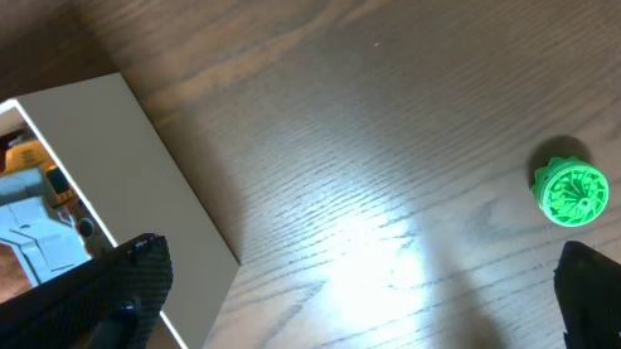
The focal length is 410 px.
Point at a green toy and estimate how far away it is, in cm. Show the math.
Position in the image: (569, 189)
Opposite edges: (546, 167), (596, 216)
Apparent span = √((596 − 546)² + (216 − 167)²) = 70 px
Real span ≈ 5.3 cm
Distance from the camera = focal length × real span / apparent span = 410 × 5.3 / 70 = 31.0 cm
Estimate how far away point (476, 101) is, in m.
0.318
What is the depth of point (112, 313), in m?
0.077
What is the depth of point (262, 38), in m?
0.305
